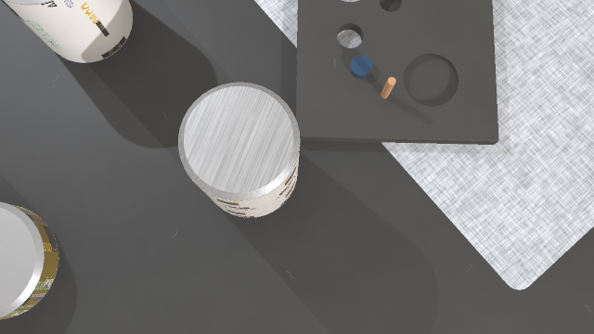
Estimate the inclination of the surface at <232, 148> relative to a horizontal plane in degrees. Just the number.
0

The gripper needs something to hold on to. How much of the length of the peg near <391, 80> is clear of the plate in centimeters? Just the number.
3.3

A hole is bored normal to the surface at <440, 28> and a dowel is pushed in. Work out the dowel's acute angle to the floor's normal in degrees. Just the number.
0

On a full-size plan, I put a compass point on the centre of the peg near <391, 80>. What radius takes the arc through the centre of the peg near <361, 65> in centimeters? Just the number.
2.8

